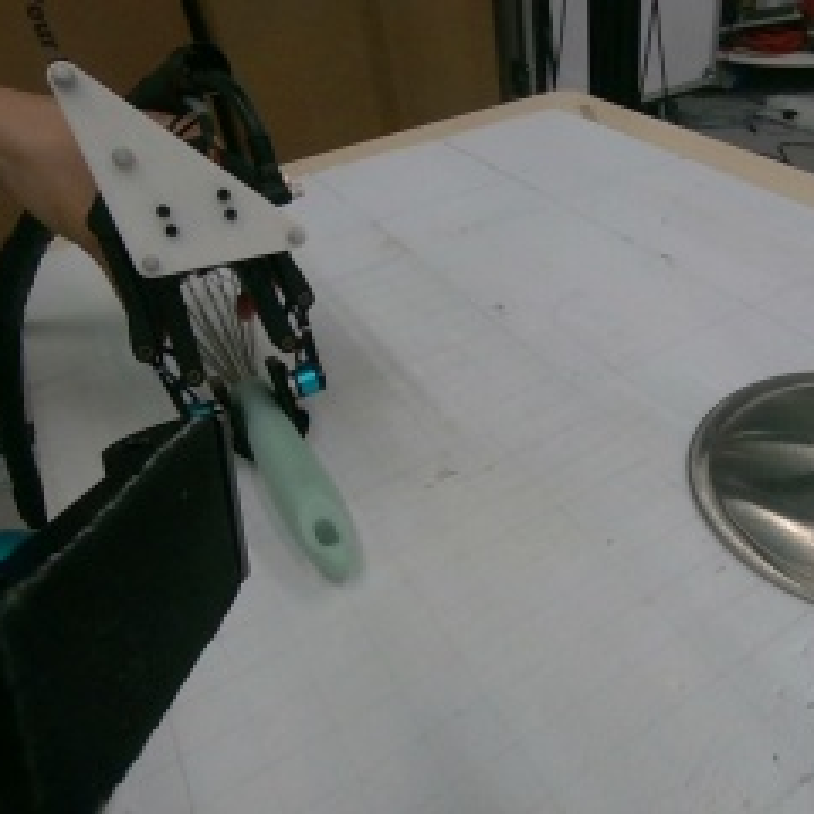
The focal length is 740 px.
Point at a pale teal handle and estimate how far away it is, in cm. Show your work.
Position in the image: (300, 486)
Edge pixels: (268, 495), (320, 463)
Apparent size = sqrt((320 - 268)^2 + (495 - 463)^2) = 61 px
Actual size: about 2.5 cm
Depth = focal length * actual size / apparent size = 740 * 2.5 / 61 = 30.3 cm
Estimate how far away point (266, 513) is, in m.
0.327
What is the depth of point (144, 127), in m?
0.253
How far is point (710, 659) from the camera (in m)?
0.255
